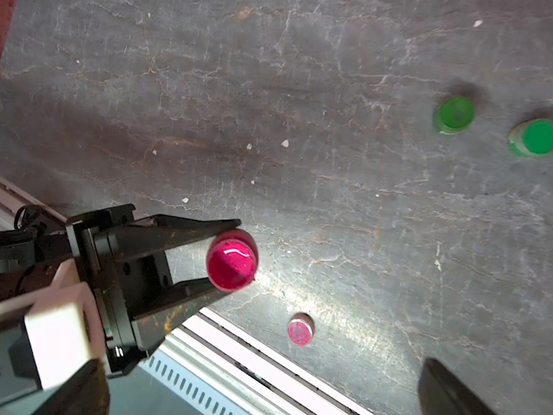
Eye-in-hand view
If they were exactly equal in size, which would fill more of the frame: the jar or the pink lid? The jar.
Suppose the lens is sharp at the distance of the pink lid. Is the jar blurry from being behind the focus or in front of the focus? In front of the focus.
